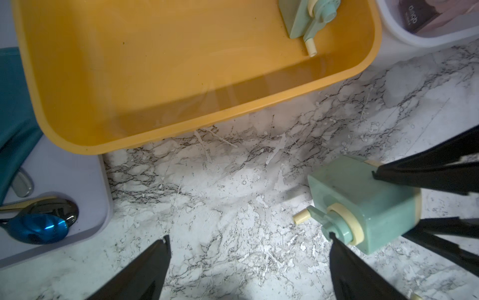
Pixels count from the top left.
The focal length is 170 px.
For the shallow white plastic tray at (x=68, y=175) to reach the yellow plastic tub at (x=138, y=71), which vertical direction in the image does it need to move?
Up
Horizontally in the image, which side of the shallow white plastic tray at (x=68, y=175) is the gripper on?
Right
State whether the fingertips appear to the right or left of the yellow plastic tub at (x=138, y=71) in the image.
Right
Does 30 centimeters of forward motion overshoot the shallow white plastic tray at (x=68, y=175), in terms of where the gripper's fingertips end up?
Yes
